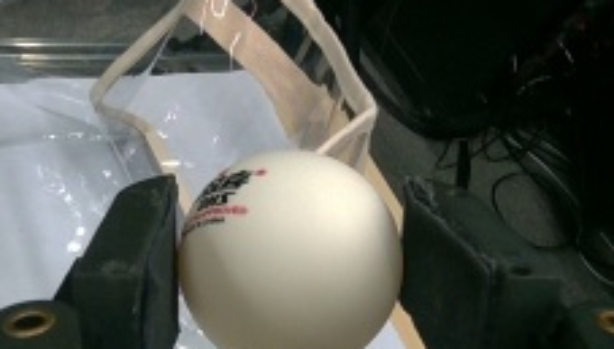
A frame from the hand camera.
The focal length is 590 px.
Prompt: Is the spot at pixel (196, 128) nearer the camera than the ball near (290, 261) is?
Response: nope

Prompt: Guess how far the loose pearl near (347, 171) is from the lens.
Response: I'd need a view that shows the loose pearl, and this one doesn't.

Prompt: How far back from the lens is the spot at pixel (63, 269)?
Response: 356 millimeters

Prompt: What's the depth of the spot at pixel (22, 255) in this frame?
Response: 349 millimeters

